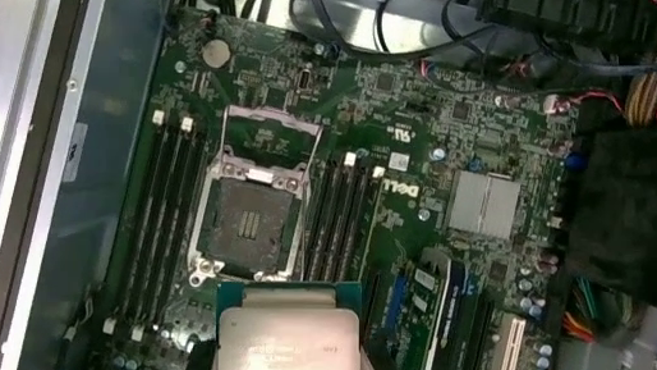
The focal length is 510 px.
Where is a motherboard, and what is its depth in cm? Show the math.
Location: (292, 160)
Endpoints: (124, 202), (546, 285)
Apparent size = sqrt((546 - 124)^2 + (285 - 202)^2) = 430 px
True size ≈ 30.8 cm
Distance from the camera = focal length * true size / apparent size = 510 * 30.8 / 430 = 36.5 cm
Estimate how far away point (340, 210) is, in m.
0.359
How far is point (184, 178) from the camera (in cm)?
36.2
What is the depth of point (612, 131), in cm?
32.8
